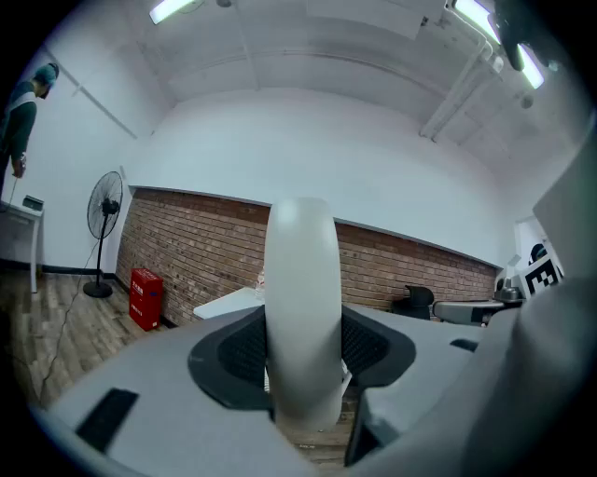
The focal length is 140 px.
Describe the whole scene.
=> A long, rounded white object stands upright between dark ribbed gripper pads in the foreground. Behind it is a room with a white wall above a brick-patterned lower section, and a wood-look floor. On the left are a person in a cap, a black standing fan and a red box, while a black chair is on the right.
Has pixel x=314, y=120 got more than 90 inches of space between it and the camera?
=> No
Which is closer to the camera if you compare pixel x=189, y=147 and pixel x=399, y=235?
=> Pixel x=399, y=235
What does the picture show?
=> A fisheye view from a gripper shows a smooth, rounded white object upright in the centre, with a room behind it.
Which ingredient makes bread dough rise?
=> Yeast
Can you tell how far pixel x=202, y=299 is from the camera in inches? Round it.
=> Approximately 43 inches
What's the depth of the point located at x=301, y=306 in this frame in inches? Round it.
=> Approximately 3 inches
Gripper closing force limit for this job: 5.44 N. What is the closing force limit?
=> The closing force limit is 5.44 N.
